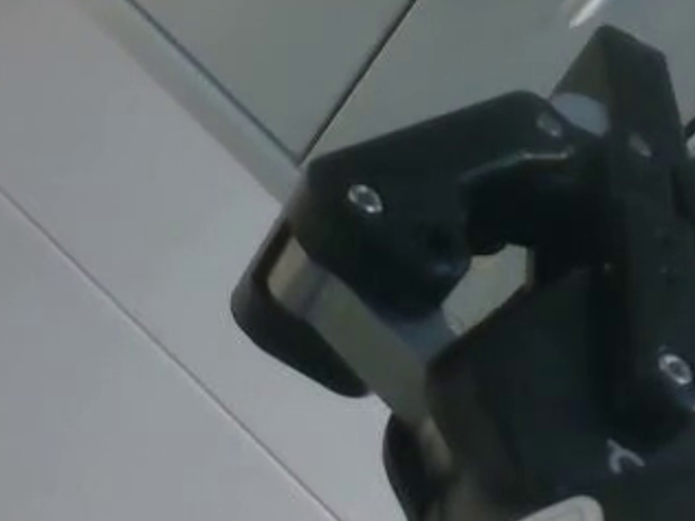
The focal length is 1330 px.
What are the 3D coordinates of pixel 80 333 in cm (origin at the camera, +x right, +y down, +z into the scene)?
(-22.8, 6.2, 116.3)

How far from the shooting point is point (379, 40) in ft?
1.224

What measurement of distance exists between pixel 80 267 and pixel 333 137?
80.5 cm

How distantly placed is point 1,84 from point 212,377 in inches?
12.32

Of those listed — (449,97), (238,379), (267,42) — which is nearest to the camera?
(449,97)

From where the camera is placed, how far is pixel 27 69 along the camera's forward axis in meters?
1.192

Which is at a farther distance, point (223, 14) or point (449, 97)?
point (223, 14)

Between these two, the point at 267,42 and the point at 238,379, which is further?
the point at 238,379

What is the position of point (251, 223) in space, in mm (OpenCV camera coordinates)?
(-84, -33, 1183)

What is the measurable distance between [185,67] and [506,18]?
122 mm

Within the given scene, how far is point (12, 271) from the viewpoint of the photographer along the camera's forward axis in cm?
116.7

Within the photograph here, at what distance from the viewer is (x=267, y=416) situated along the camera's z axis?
3.807 ft

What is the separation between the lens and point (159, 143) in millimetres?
1190

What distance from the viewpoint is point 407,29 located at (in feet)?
1.196

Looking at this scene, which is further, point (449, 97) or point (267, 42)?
point (267, 42)

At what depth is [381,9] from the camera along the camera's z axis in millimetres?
367

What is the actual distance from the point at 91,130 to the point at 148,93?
59 millimetres

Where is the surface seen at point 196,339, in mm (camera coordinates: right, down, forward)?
(-130, 69, 1168)

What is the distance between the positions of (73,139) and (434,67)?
86.3cm

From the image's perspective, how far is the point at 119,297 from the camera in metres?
1.170

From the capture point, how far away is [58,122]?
1187 millimetres

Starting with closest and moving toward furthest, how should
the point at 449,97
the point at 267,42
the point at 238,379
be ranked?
the point at 449,97 → the point at 267,42 → the point at 238,379

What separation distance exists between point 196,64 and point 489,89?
0.356 feet
